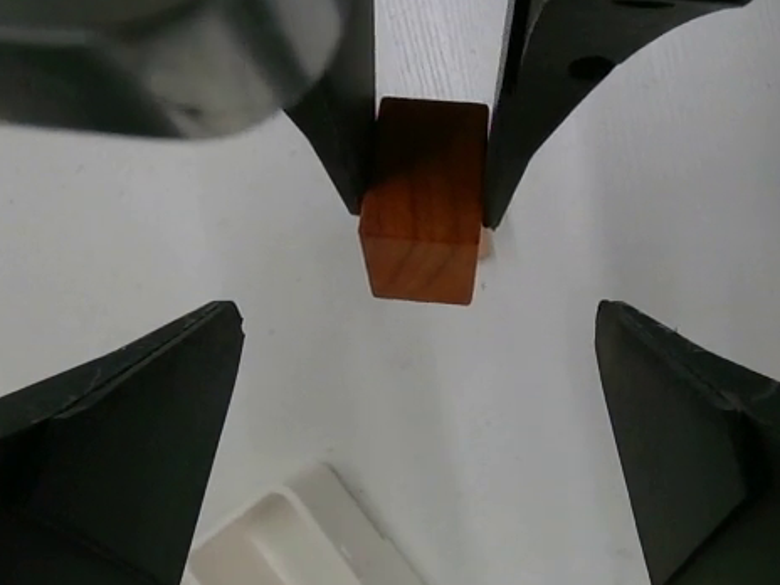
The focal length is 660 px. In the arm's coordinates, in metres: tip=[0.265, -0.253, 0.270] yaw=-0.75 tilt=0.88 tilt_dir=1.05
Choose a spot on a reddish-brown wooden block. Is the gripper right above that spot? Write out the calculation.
Reddish-brown wooden block: pixel (421, 221)
Spot straight below the gripper: (454, 297)
Error right in the picture ≈ -0.003 m
Error up in the picture ≈ 0.022 m
Picture right, in the arm's axes = (cos(yaw), sin(yaw)) = (cos(-0.75), sin(-0.75)) = (0.732, -0.682)
Picture up, in the arm's axes = (-sin(yaw), cos(yaw)) = (0.682, 0.732)
Move = error right × picture right + error up × picture up = -0.003 × (0.732, -0.682) + 0.022 × (0.682, 0.732) = (0.013, 0.018) m
Target = tip + move = (0.265, -0.253) + (0.013, 0.018) = (0.278, -0.235) m
Distance to move = √(0.013² + 0.018²) = 0.022 m
Lined up (within 0.02 m)? 0.022 ≥ 0.02, so no
